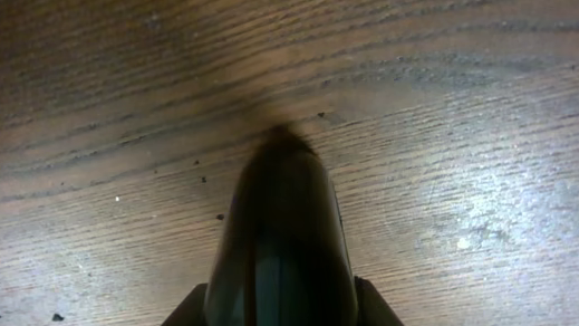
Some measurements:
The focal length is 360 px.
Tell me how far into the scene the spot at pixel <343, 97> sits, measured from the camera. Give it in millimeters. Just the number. 116
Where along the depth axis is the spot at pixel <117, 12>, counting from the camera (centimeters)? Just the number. 10.6
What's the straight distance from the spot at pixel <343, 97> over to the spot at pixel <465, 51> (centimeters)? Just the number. 3.7
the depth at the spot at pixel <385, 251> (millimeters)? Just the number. 141
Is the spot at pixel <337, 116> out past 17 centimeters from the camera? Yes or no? No
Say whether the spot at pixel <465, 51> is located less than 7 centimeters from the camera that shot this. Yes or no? No
